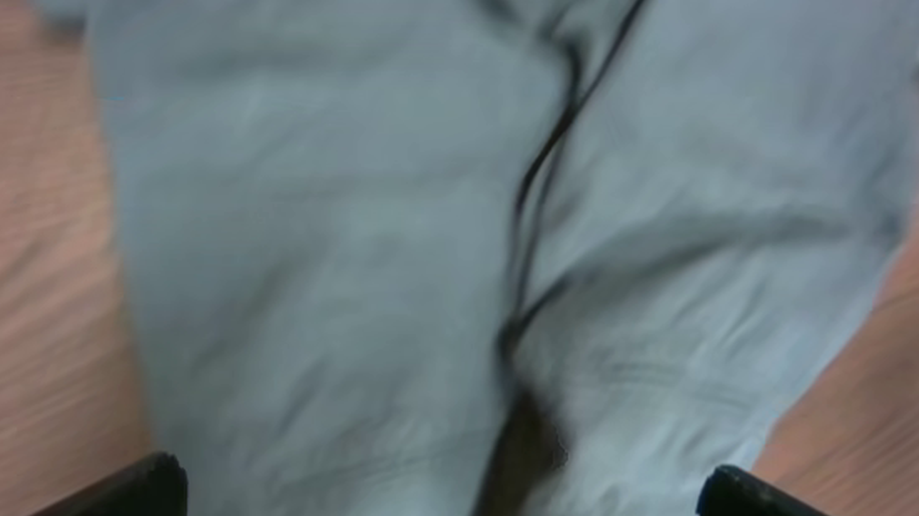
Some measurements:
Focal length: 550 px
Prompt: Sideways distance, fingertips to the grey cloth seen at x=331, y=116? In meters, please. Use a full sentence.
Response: In the left-right direction, the grey cloth seen at x=331, y=116 is displaced from the claw by 0.061 meters left.

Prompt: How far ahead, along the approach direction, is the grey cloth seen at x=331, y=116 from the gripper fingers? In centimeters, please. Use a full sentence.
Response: The grey cloth seen at x=331, y=116 lies ahead of the gripper tips, along the gripper axis, by 22.8 centimeters.

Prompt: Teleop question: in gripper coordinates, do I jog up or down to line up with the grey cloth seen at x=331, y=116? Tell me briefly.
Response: You'd move up.

